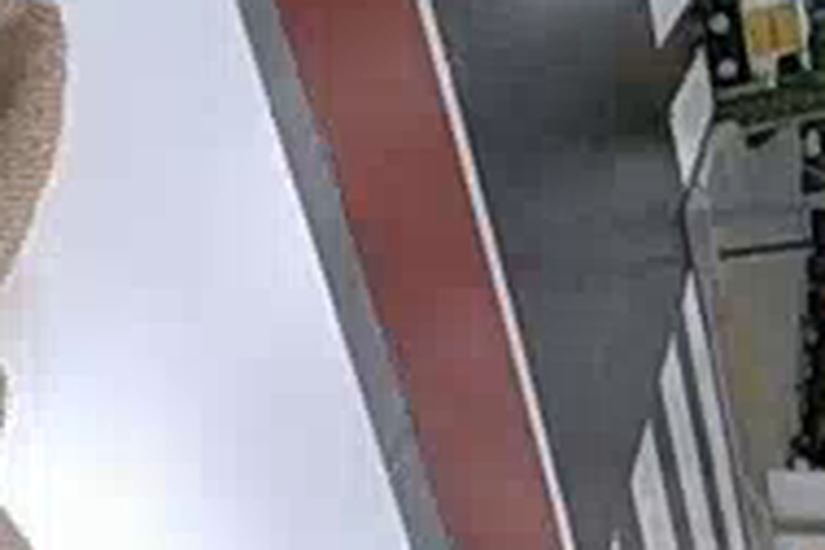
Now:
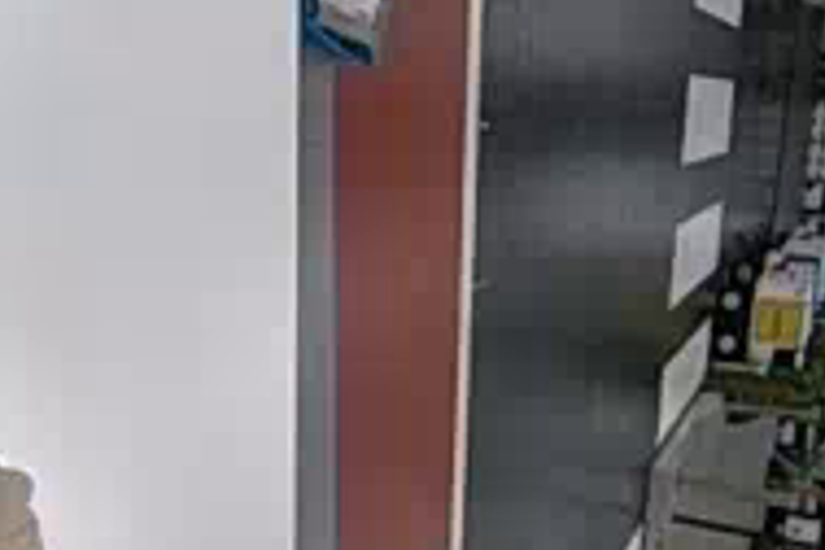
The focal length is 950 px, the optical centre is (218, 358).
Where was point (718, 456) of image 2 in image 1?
[747, 181]
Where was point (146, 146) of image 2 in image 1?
out of view
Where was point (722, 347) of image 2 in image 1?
[723, 73]
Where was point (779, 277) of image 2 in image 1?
out of view
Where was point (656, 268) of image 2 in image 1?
[633, 10]
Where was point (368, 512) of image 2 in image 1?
[415, 324]
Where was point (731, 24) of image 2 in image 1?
out of view
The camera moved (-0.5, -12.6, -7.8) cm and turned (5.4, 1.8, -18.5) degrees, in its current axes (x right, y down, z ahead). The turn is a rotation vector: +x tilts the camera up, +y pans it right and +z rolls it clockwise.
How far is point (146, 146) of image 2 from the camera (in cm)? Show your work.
Same point in image 1: out of view, so can't triangulate
Depth by eye ≈ 44.8 cm
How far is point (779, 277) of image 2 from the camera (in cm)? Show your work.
Same point in image 1: out of view, so can't triangulate
Depth by eye ≈ 791.7 cm
